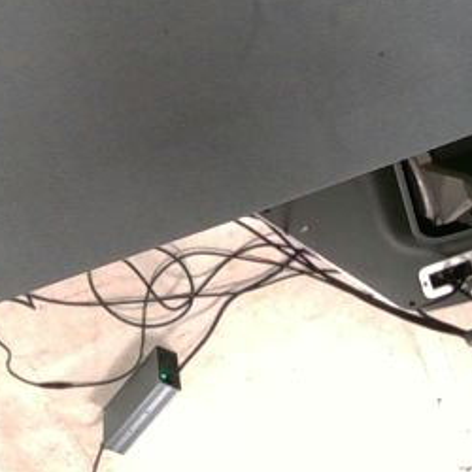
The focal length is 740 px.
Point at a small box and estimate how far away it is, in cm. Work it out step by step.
Pixel: (138, 401)
Edge pixels: (122, 386), (157, 416)
Apparent size = √((157 − 122)² + (416 − 386)²) = 46 px
Physical size ≈ 8.0 cm
Depth = focal length × physical size / apparent size = 740 × 8.0 / 46 = 128.7 cm
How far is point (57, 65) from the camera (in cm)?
22.5
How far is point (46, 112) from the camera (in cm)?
23.1
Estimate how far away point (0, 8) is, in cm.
21.5
